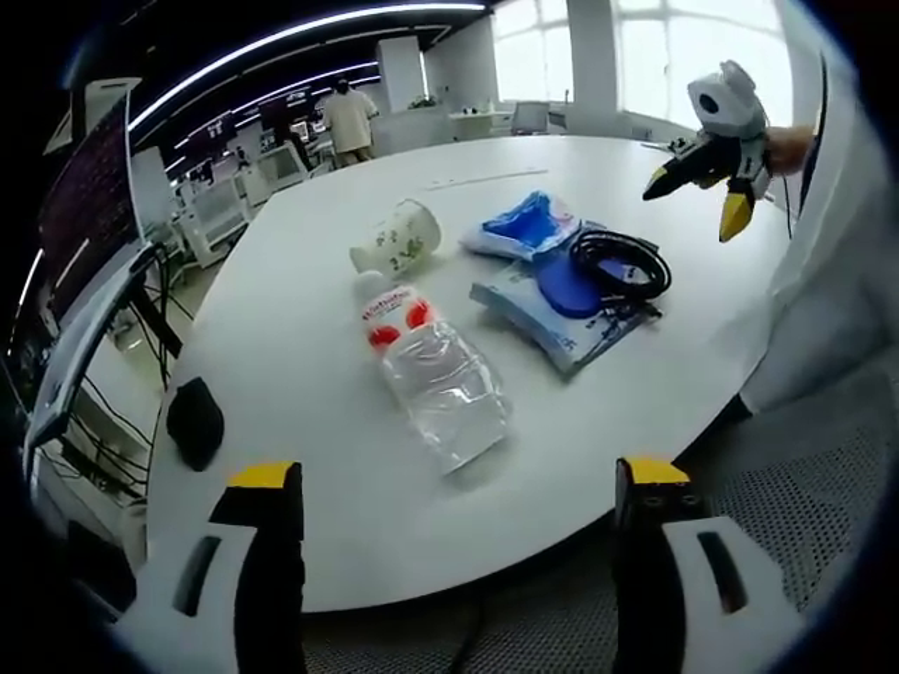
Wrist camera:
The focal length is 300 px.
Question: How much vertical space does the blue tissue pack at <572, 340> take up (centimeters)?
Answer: The blue tissue pack at <572, 340> rises 3 cm from the table.

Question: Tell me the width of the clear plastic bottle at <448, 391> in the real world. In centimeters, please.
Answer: The span of the clear plastic bottle at <448, 391> from edge to edge is 5 cm.

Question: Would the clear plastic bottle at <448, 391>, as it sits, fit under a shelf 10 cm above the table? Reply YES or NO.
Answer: YES.

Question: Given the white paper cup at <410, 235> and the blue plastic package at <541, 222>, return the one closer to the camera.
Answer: In this photo, of the white paper cup at <410, 235> and the blue plastic package at <541, 222>, the one closer to the camera is the white paper cup.

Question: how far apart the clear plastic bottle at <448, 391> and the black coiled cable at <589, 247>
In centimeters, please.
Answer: Measured in 3D, the distance from the clear plastic bottle at <448, 391> to the black coiled cable at <589, 247> is 22 cm.

